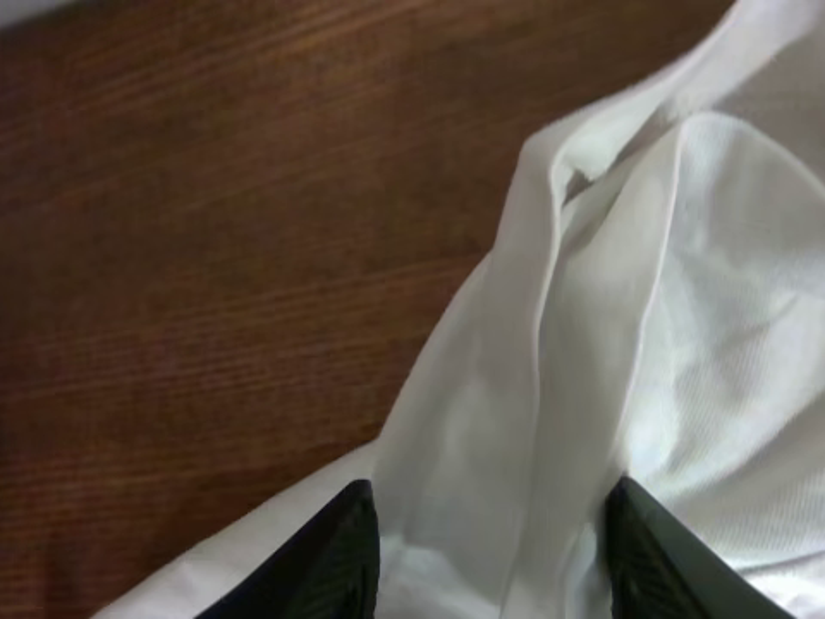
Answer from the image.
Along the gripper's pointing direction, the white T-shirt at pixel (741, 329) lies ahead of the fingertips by 0.019 m.
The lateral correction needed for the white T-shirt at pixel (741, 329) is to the right.
